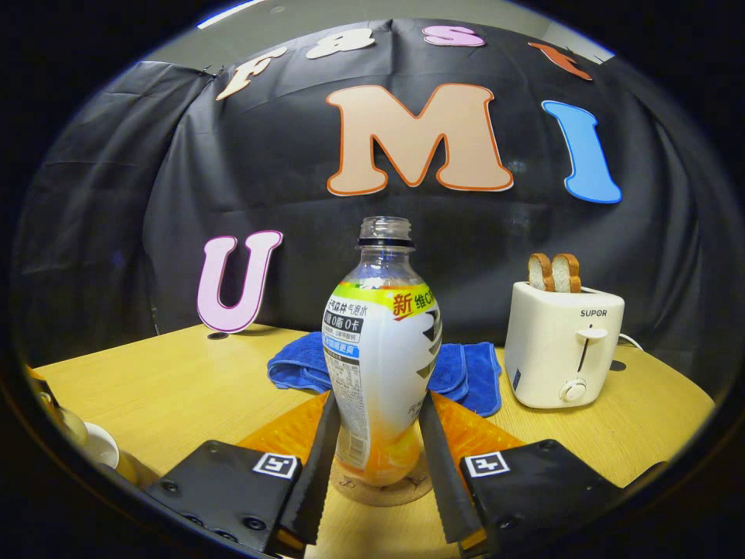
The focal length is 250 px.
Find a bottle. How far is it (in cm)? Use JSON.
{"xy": [383, 313], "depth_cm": 9.4}
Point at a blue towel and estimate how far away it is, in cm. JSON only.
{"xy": [466, 369], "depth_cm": 33.6}
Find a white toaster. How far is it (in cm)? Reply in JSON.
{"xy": [563, 335], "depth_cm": 21.0}
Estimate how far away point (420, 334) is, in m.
0.10
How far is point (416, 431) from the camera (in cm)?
12.1
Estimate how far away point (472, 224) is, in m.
0.44
